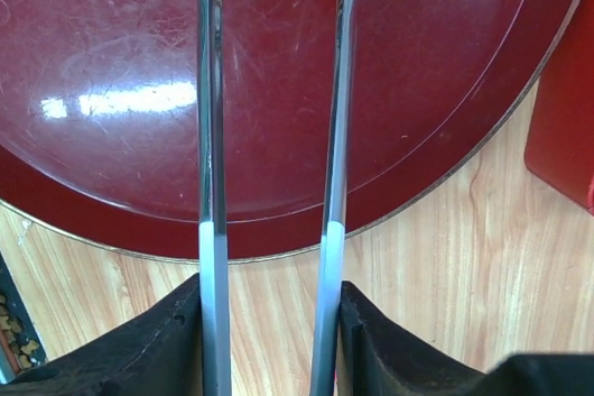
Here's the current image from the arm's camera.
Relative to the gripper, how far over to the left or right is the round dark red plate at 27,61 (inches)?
4.3 inches left, more or less.
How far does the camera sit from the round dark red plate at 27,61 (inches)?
Depth: 8.1 inches.
